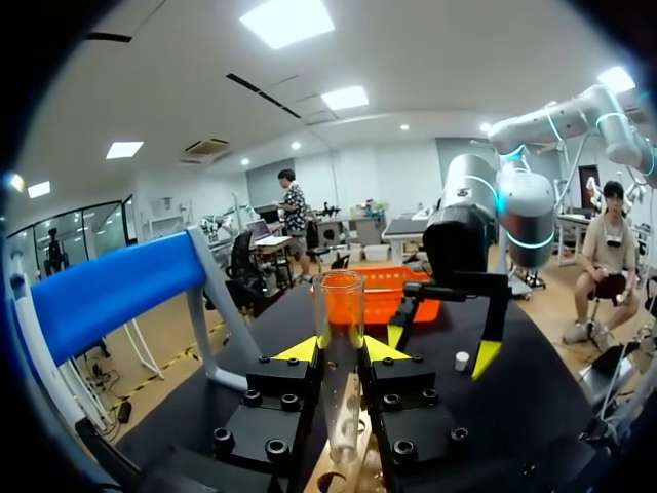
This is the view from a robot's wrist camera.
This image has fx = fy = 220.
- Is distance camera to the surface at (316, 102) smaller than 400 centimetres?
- yep
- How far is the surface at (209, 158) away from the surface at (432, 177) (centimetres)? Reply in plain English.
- The Euclidean distance from the surface at (209, 158) to the surface at (432, 177) measures 506.2 centimetres.
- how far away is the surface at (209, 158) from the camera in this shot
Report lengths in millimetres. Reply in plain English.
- The camera sees the surface at (209, 158) at a depth of 3761 millimetres.
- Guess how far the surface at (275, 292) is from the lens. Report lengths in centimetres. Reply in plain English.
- The surface at (275, 292) appears at a camera distance of 257.9 centimetres.
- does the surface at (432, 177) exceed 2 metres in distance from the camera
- yep
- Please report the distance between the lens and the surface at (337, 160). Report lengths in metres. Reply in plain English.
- Along the camera's viewing axis, the surface at (337, 160) is 5.043 metres out.
